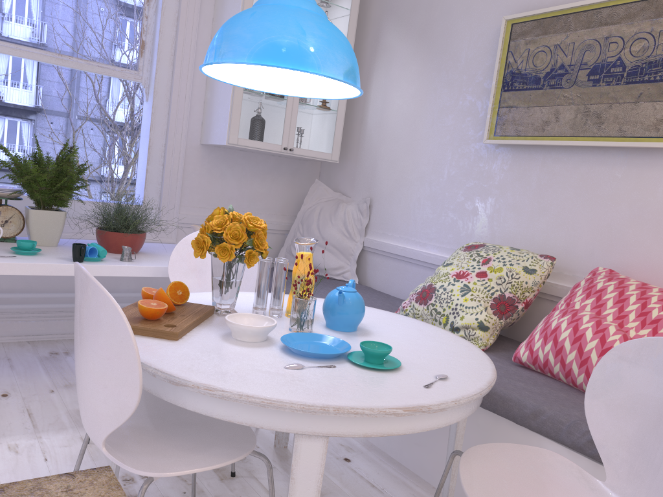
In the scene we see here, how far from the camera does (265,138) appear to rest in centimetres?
349

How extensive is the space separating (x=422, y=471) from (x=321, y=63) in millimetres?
1569

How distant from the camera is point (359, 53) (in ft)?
12.8

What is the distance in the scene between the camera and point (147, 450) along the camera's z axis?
4.33 ft

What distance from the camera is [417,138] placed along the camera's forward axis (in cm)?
342

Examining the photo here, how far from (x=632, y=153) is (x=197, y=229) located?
6.95 ft

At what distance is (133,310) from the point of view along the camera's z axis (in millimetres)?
1656

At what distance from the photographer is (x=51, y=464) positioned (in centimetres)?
199

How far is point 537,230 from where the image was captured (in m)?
2.72

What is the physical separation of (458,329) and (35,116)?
5.43m

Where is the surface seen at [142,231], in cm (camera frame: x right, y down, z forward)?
(-95, -9, 288)

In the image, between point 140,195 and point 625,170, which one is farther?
point 140,195

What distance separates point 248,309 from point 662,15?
1.95 metres

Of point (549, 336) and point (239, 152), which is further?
point (239, 152)

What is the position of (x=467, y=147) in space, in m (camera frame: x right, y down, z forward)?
(0.73, -0.54, 3.10)

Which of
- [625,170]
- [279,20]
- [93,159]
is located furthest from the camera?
[93,159]

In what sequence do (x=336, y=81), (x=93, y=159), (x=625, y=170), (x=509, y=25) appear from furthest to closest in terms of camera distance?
(x=93, y=159)
(x=509, y=25)
(x=625, y=170)
(x=336, y=81)

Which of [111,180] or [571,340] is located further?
[111,180]

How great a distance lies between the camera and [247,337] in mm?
1577

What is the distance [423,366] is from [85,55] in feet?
9.32

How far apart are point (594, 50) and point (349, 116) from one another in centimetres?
181

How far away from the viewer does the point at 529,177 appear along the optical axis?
2772 millimetres

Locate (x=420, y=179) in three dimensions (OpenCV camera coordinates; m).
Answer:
(0.52, -0.41, 3.38)
